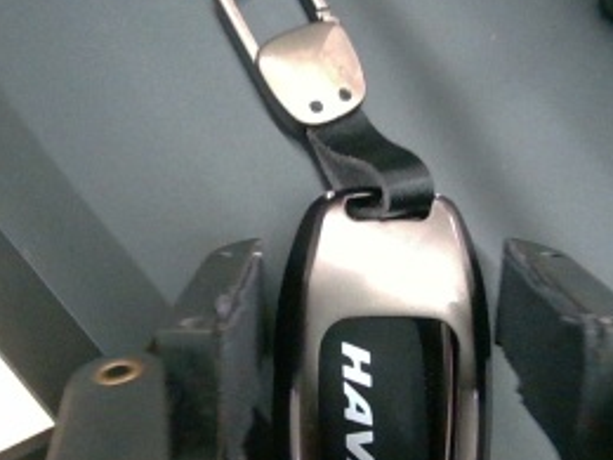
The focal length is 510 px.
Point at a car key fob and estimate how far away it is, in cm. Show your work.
Pixel: (383, 314)
Edge pixels: (277, 364), (486, 364)
Span in pixels = 486 − 277 = 209 px
Real span ≈ 3.5 cm
Distance from the camera = focal length × real span / span in pixels = 510 × 3.5 / 209 = 8.5 cm
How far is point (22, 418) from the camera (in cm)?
10.5
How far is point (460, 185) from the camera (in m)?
0.116
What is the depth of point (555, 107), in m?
0.119
